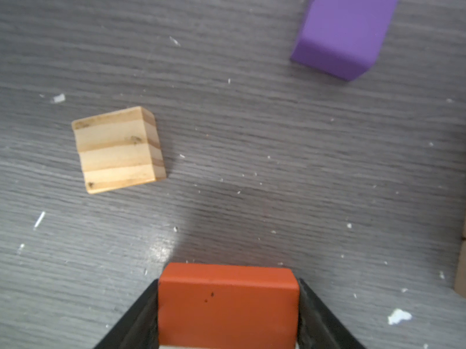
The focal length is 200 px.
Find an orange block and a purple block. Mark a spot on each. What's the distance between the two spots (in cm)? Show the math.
Orange block: at (227, 305), depth ≈ 7.6 cm
Purple block: at (342, 36), depth ≈ 7.3 cm
Gap across the image ≈ 10.6 cm
Depth gap = 7.6 - 7.3 = 0.3 cm
Distance = sqrt(gap across the image^2 + depth gap^2) = sqrt(10.6^2 + 0.3^2) = 10.6 cm
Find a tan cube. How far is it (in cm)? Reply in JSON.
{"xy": [118, 149], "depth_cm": 8.0}
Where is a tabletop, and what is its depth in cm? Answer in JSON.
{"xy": [264, 136], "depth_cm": 9.2}
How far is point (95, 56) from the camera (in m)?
0.09
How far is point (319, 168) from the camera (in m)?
0.09
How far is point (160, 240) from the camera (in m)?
0.10
